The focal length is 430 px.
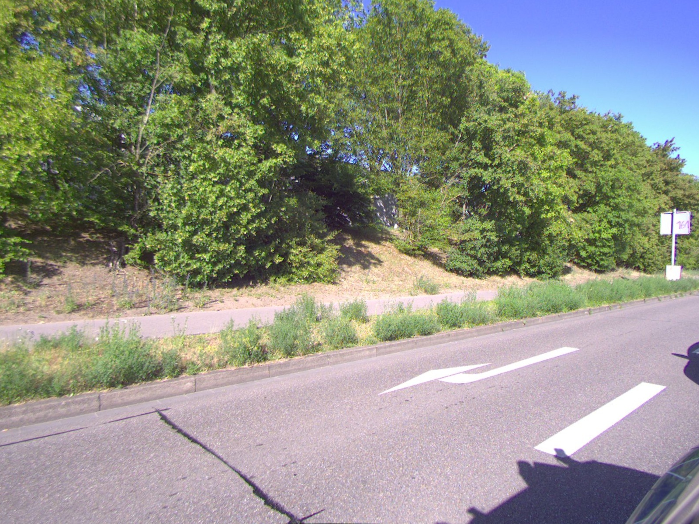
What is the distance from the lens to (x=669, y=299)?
17984 millimetres

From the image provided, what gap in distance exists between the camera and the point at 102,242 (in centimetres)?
1087

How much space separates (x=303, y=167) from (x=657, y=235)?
102 ft

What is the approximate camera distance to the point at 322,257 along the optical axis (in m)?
13.0

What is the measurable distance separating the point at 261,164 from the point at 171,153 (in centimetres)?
219

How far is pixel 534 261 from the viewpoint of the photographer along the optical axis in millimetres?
21338

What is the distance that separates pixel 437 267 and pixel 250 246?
9.13 meters

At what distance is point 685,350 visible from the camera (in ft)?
25.1

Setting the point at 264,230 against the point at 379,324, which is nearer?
the point at 379,324

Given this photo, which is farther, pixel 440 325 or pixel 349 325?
pixel 440 325

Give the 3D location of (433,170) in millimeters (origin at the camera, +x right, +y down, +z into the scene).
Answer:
(4281, -4528, 22323)

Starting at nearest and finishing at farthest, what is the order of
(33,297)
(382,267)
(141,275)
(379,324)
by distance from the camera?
(379,324), (33,297), (141,275), (382,267)

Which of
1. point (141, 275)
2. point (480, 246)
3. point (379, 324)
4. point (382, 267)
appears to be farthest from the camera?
point (480, 246)

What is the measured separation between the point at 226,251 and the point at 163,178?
3.16 m

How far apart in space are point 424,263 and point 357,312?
996 centimetres

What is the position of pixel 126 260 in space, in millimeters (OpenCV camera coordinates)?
(-4875, -25, 9262)

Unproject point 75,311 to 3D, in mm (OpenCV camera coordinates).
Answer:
(-5084, 893, 7855)

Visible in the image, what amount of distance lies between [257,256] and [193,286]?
68.6 inches

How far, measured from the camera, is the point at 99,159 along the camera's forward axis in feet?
29.9

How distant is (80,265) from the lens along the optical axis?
973cm

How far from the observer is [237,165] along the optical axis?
1066 centimetres

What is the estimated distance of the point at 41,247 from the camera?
974 cm
